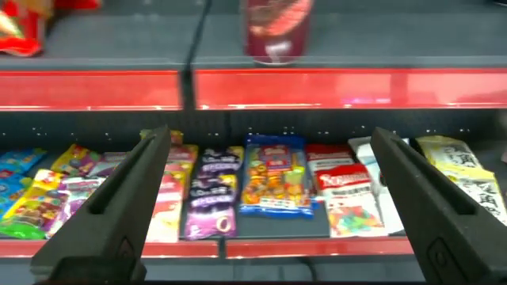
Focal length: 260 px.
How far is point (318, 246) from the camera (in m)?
0.568
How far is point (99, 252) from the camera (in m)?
0.065
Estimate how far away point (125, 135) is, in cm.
73.5
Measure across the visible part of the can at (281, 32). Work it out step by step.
True span ~ 6.3 cm
Opposite edges: (245, 32), (308, 32)
Span in pixels = 308 - 245 = 63 px
